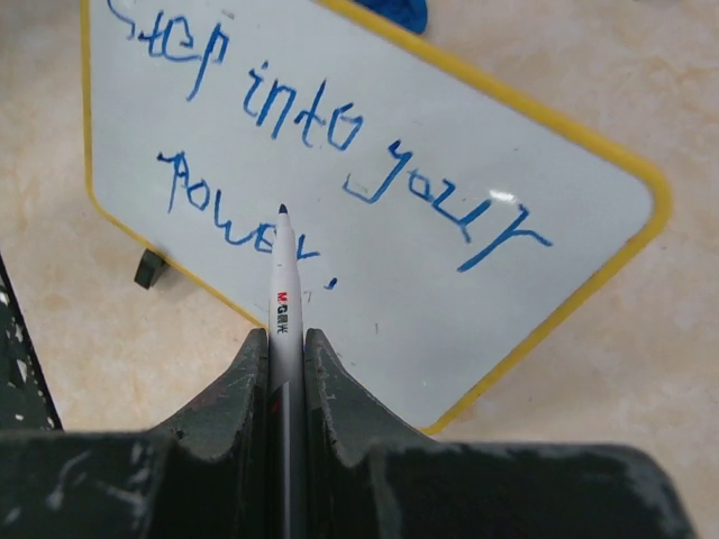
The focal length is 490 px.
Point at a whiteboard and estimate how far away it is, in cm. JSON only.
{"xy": [471, 210], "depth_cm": 21.6}
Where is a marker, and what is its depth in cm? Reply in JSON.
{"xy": [285, 325], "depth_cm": 14.1}
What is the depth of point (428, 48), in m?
0.190
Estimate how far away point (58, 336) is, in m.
0.381
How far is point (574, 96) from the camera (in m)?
0.365
